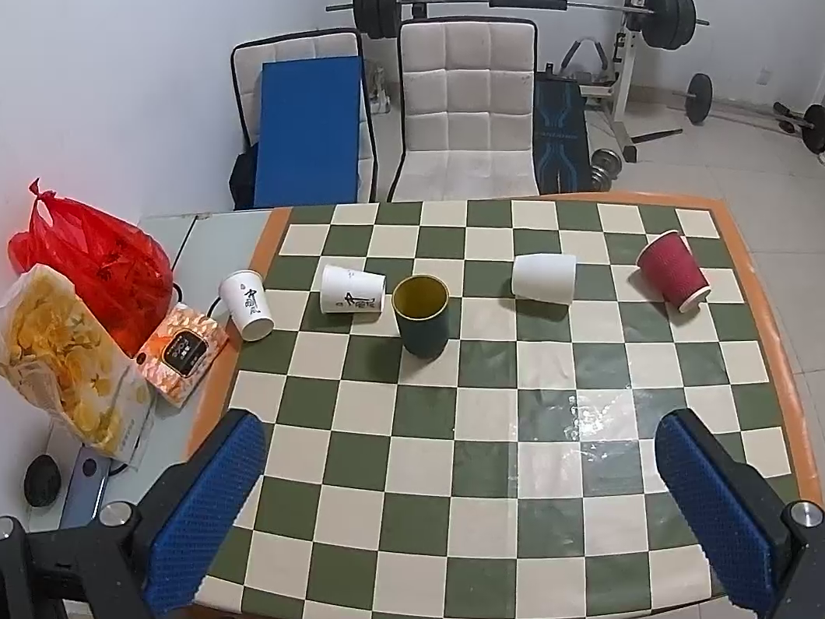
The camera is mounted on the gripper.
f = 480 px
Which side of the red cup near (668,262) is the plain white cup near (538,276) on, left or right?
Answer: Left.
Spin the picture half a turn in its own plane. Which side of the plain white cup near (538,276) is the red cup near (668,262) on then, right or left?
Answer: Left.
